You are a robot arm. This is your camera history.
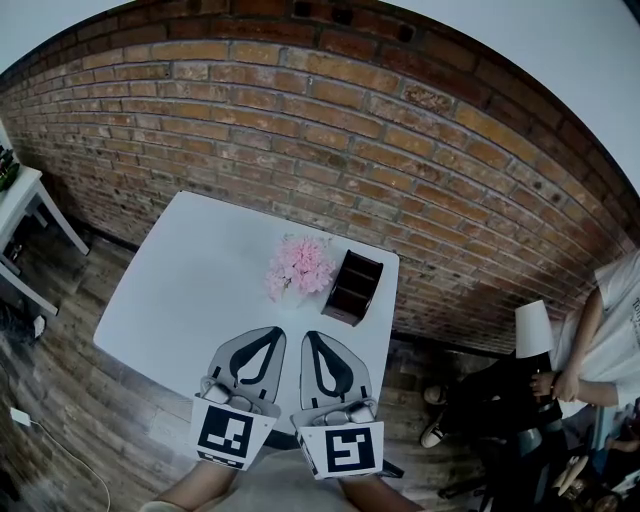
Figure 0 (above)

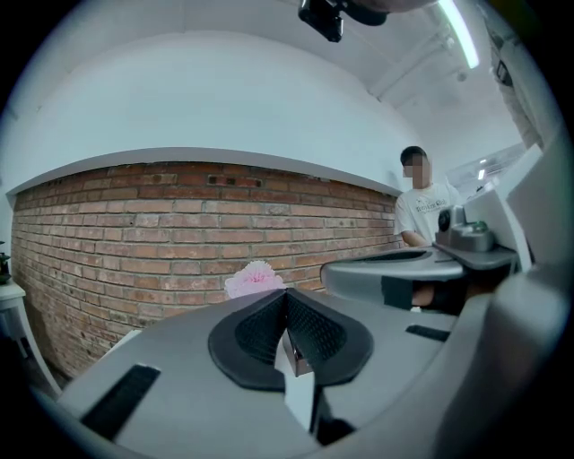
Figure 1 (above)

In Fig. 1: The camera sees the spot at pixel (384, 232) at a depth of 86.0 centimeters.
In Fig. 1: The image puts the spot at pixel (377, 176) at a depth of 67.5 centimeters.
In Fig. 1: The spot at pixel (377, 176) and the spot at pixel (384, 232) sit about 42.9 centimeters from each other.
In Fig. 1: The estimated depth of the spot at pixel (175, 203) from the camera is 44.1 centimeters.
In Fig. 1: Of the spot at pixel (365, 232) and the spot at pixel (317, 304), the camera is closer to the spot at pixel (317, 304).
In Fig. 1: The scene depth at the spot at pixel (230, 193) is 52.6 centimeters.
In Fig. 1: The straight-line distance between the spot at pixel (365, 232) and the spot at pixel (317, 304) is 84.5 centimeters.
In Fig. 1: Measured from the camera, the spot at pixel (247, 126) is 42.8 centimeters away.
